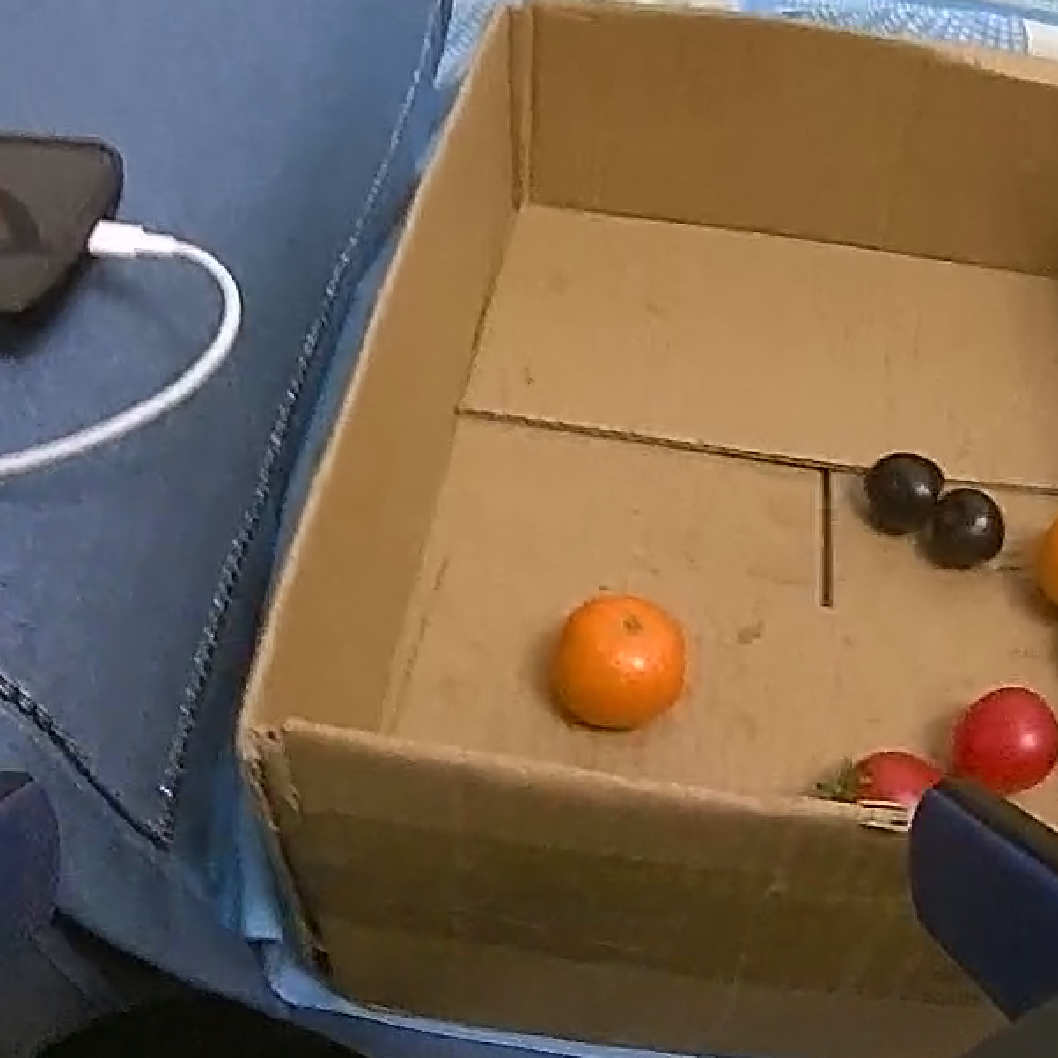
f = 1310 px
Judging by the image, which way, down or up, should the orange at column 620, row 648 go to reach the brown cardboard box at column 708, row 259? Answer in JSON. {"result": "up"}
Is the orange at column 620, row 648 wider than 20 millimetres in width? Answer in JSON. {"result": true}
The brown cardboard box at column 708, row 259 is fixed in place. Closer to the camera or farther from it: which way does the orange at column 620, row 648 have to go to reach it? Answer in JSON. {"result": "farther"}
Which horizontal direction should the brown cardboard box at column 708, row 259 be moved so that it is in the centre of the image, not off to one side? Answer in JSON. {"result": "left"}
